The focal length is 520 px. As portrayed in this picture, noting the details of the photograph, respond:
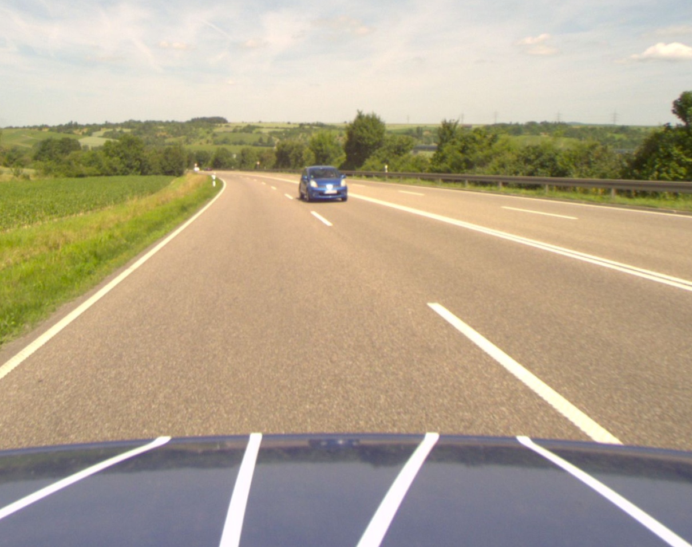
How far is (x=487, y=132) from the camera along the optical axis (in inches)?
1425

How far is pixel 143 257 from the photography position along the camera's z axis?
9.85 m

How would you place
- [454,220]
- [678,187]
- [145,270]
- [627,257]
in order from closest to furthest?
[145,270]
[627,257]
[454,220]
[678,187]

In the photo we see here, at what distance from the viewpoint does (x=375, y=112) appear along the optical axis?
210 feet

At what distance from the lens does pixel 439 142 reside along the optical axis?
43.3 m

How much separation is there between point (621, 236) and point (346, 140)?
5946cm

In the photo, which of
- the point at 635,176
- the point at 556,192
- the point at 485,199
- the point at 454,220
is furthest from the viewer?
the point at 556,192

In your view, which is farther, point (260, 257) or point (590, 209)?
point (590, 209)

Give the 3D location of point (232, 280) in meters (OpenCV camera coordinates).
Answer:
(-1.72, 0.11, 7.75)

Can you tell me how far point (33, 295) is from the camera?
647 centimetres

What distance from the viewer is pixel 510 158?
3199 cm

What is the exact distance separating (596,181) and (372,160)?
3864 cm

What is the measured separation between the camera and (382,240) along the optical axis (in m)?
11.6

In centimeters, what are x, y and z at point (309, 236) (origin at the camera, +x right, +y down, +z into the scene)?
(-92, -88, 1238)

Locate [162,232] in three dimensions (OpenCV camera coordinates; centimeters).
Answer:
(-477, -100, 1291)

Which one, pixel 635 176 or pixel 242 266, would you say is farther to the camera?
pixel 635 176

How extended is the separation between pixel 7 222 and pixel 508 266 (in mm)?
16843

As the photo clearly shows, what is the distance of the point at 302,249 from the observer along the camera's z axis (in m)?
10.6

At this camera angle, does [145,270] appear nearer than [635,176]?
Yes

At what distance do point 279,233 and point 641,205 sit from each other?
12756 mm

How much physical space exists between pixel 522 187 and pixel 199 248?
73.9 ft

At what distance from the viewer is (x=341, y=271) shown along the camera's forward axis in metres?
8.40

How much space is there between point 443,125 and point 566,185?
68.4 feet
